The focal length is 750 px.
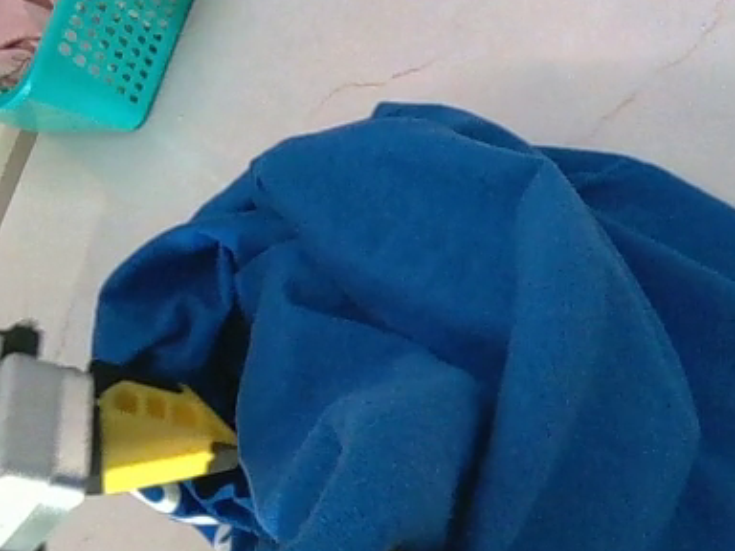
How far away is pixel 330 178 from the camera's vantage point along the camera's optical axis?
221mm

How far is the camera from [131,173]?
1.917 feet

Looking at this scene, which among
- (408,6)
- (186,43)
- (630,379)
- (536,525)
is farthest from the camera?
(186,43)

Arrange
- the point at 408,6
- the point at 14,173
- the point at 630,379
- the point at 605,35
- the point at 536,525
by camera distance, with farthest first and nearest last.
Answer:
the point at 14,173 → the point at 408,6 → the point at 605,35 → the point at 630,379 → the point at 536,525

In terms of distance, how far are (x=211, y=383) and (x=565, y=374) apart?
0.197 metres

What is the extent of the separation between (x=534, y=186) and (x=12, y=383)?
143 millimetres

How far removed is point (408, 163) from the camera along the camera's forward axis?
8.12 inches

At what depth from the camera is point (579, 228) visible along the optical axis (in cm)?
16.3

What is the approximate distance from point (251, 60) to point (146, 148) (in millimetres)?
116

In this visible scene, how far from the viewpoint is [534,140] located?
1.158 feet

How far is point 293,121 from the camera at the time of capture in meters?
0.476

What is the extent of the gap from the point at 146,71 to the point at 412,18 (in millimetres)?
242

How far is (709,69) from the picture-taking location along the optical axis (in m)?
0.310

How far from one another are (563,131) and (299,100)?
192mm

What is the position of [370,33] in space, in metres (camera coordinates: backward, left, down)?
(-0.457, -0.002, -0.144)

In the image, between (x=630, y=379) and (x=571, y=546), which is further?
(x=630, y=379)

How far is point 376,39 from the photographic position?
451 millimetres

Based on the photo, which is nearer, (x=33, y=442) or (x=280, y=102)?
(x=33, y=442)

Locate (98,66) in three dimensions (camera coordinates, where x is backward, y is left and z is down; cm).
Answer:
(-54.3, 19.2, -14.9)

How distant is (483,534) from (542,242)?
2.81 inches

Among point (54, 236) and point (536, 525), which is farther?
point (54, 236)

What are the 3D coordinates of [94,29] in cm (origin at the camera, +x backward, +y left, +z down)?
(-53.4, 19.1, -17.2)

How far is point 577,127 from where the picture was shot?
34.1cm
